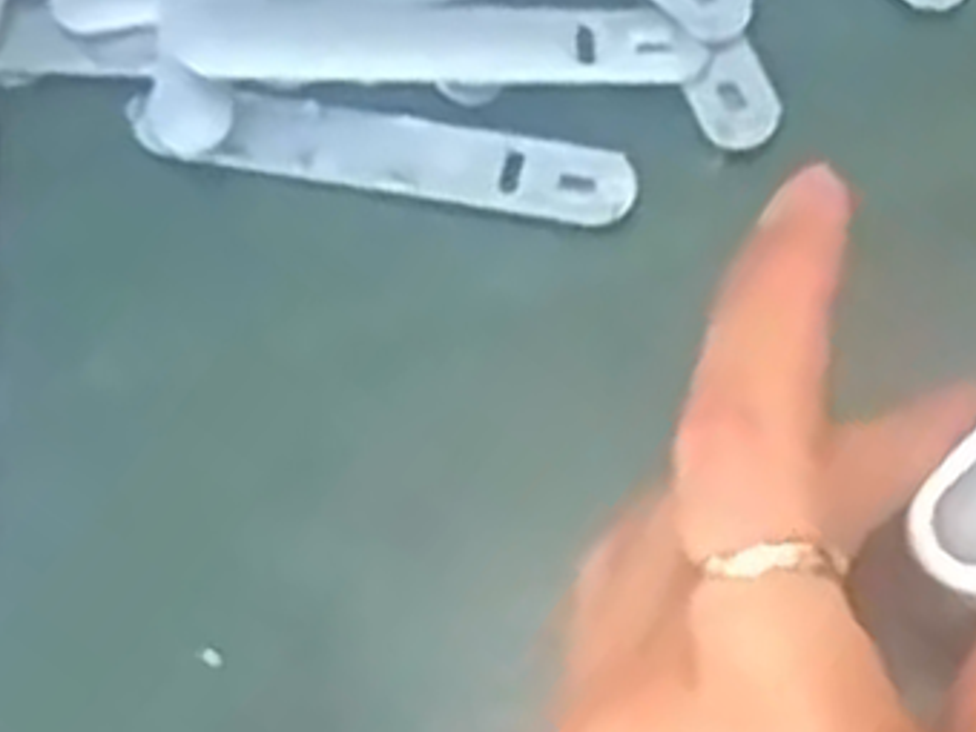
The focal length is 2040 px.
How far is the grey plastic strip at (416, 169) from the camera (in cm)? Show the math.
Endpoints: (228, 128), (636, 199)
Physical size ≈ 7.6 cm
Apparent size = √((636 − 228)² + (199 − 128)²) = 414 px
Depth = focal length × physical size ÷ apparent size = 2040 × 7.6 ÷ 414 = 37.4 cm
